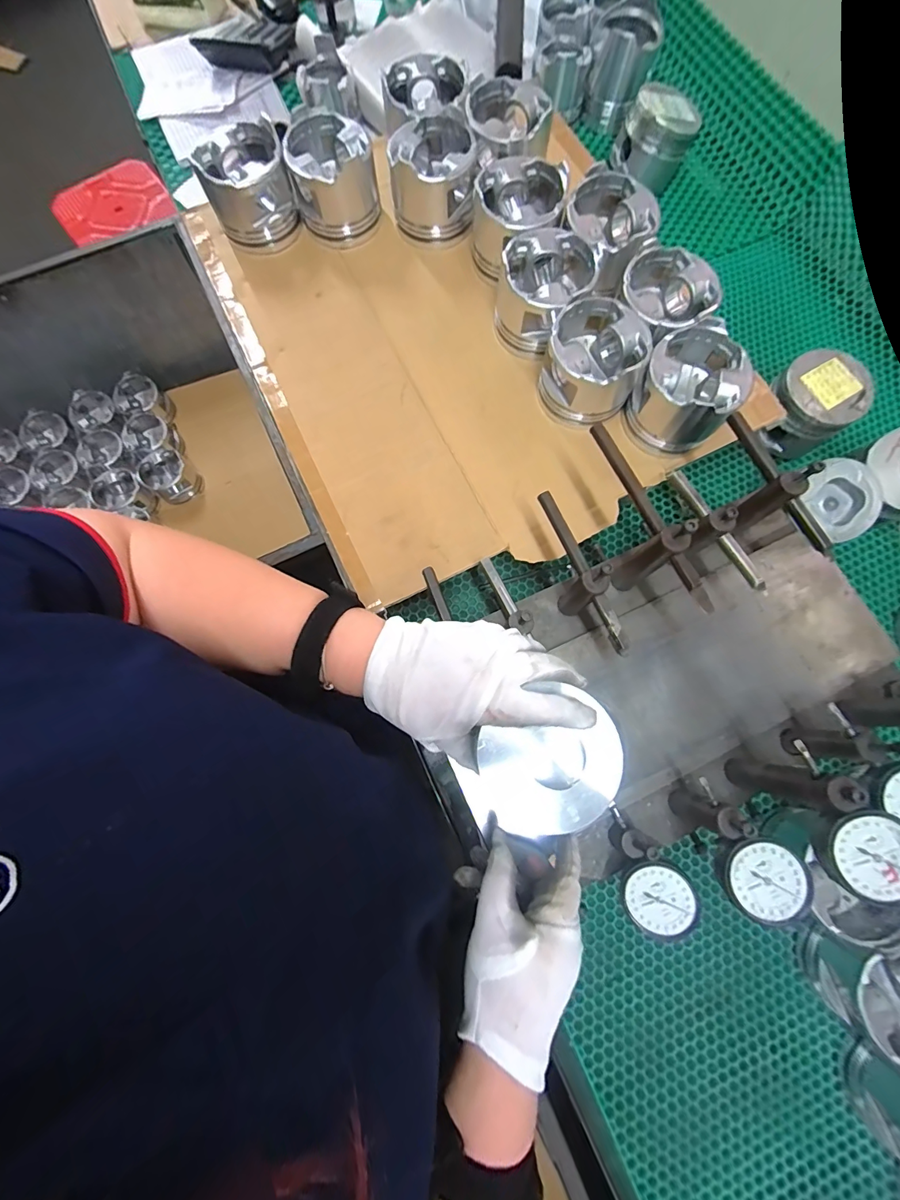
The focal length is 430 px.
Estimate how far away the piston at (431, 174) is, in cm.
53.1
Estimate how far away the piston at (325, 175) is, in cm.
53.8
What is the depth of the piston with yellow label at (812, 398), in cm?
55.1
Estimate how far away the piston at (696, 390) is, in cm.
46.0
